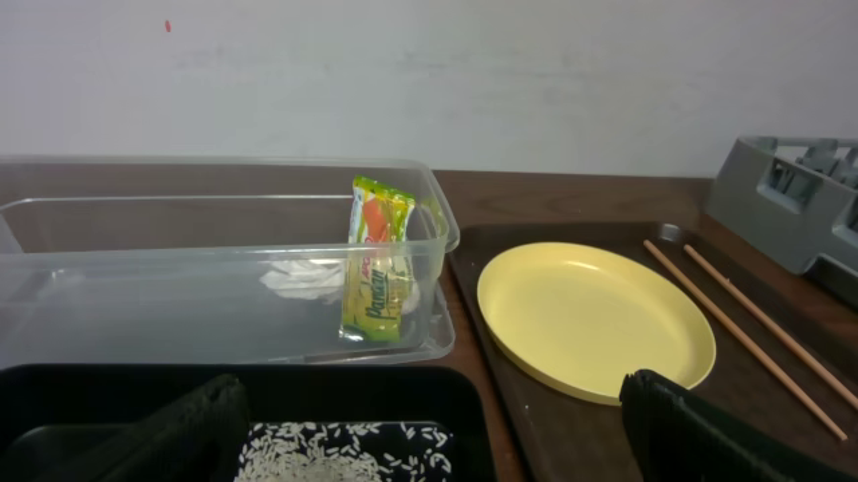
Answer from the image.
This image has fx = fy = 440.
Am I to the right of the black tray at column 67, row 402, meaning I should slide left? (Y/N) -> Y.
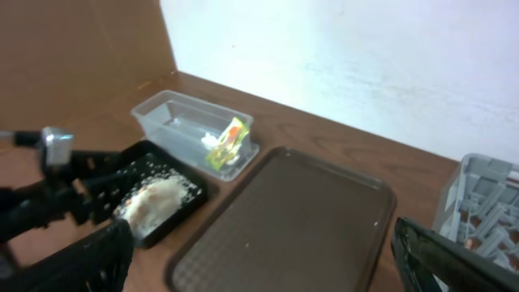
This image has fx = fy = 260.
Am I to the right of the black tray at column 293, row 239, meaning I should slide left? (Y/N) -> N.
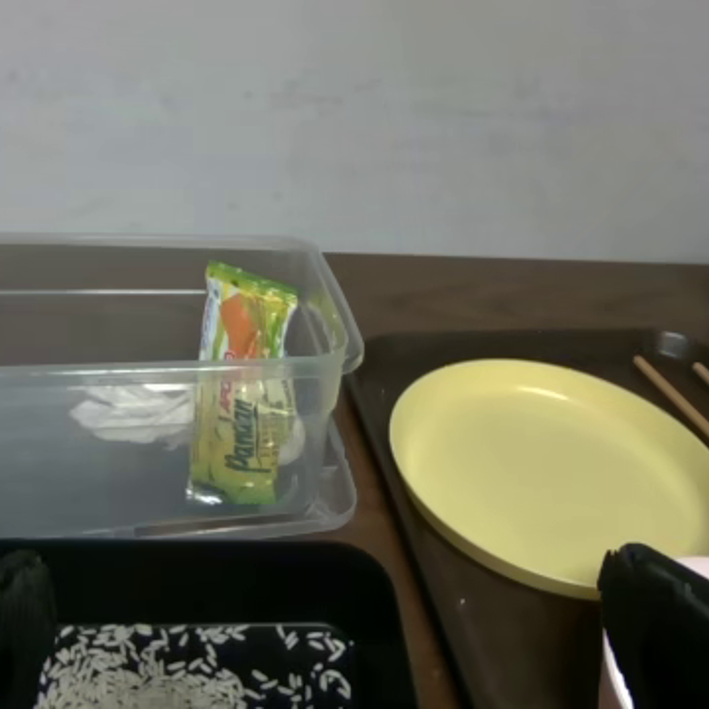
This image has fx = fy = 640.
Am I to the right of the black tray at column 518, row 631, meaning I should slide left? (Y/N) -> N.
